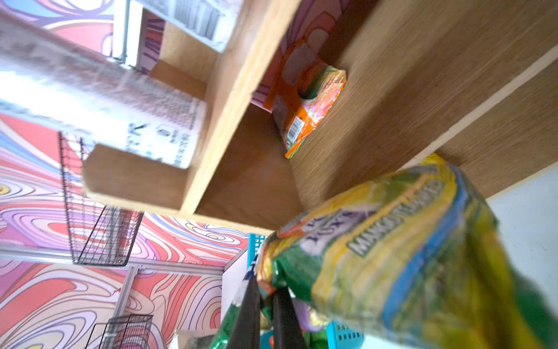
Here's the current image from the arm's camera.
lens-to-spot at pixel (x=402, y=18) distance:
8.1 inches
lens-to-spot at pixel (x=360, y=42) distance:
9.9 inches
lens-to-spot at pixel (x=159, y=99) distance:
5.5 inches
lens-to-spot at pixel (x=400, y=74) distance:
7.5 inches
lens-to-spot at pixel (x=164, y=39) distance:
11.7 inches
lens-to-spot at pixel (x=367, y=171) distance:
7.6 inches
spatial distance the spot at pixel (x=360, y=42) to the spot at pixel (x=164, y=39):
11.1 inches
